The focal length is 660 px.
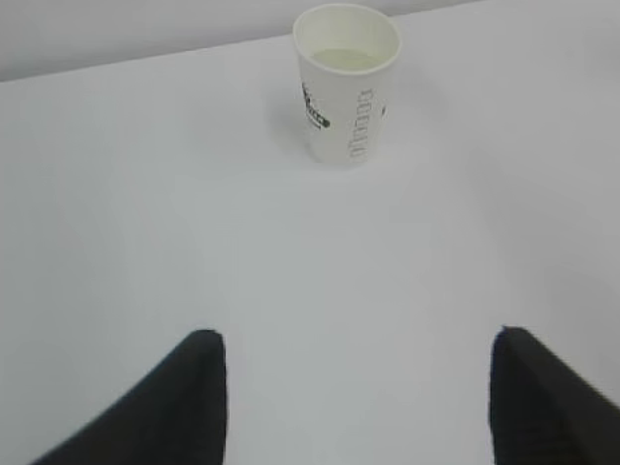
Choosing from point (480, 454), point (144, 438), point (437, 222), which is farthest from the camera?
point (437, 222)

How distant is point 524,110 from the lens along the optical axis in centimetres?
61.5

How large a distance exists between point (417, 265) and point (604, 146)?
8.82 inches

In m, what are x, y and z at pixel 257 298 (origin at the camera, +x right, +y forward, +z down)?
(-0.039, 0.489, 0.049)

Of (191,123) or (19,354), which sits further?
(191,123)

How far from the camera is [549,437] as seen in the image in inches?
3.59

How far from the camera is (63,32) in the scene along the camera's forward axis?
0.660 metres

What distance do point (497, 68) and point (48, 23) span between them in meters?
0.445

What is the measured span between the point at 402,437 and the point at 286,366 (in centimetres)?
9.0

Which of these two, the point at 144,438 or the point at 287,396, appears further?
the point at 287,396

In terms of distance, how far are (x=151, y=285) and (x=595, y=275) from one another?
1.097 ft

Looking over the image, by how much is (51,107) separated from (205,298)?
0.274 meters

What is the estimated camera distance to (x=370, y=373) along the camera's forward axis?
17.61 inches

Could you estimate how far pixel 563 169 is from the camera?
0.564 m

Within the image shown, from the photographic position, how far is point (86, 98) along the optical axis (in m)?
0.640

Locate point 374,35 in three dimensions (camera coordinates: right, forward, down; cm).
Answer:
(5.3, 53.0, -16.1)

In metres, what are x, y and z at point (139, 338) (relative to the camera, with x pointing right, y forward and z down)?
(-0.118, 0.472, 0.074)

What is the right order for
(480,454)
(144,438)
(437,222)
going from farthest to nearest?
1. (437,222)
2. (480,454)
3. (144,438)

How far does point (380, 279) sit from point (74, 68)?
1.356ft

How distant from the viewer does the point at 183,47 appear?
2.313ft

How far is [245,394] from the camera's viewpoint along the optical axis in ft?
1.447

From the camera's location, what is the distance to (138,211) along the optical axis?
0.548m

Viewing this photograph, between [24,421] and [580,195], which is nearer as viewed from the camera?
[24,421]
